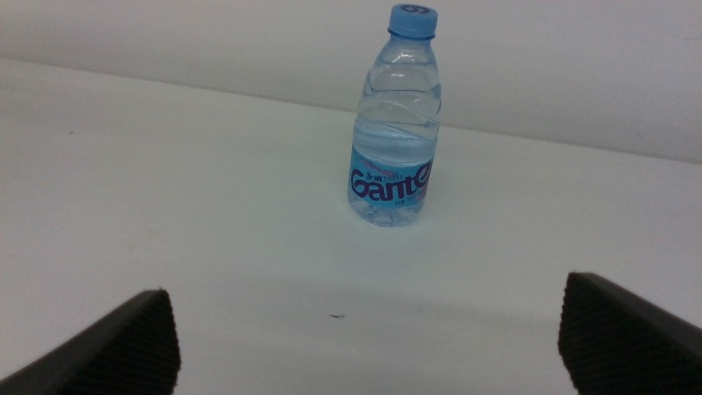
pointing line of jaws within 5 centimeters of the blue cap
True or false?
false
Which way and how far, horizontally and vertically, to line the fingers up with the bottle? (Unit: centimeters) Just the number. Use signs: + is right and up.
2.5, 0.1
Tell me how much farther the gripper must advance to line up with the bottle. (Unit: centimeters) Just the number.
23.9
